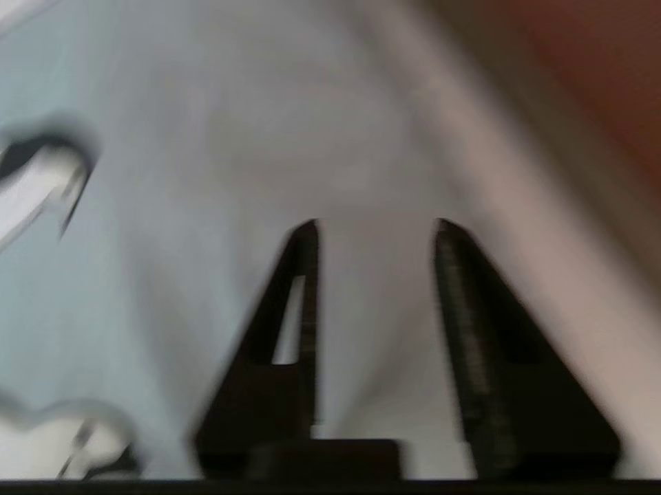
Relative to the camera, the surface at (155, 42) sits at a depth of 24.1 centimeters.
As the crow flies, the surface at (155, 42) to the surface at (193, 203) is 10.0 centimeters.
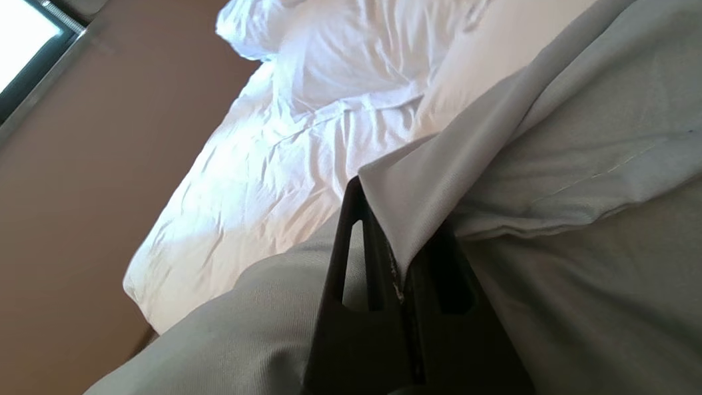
Relative to the camera, the surface at (332, 110) sits at a depth of 111.9 centimeters.
As the crow flies, the surface at (42, 43) to the surface at (154, 258) is 138.1 centimeters.
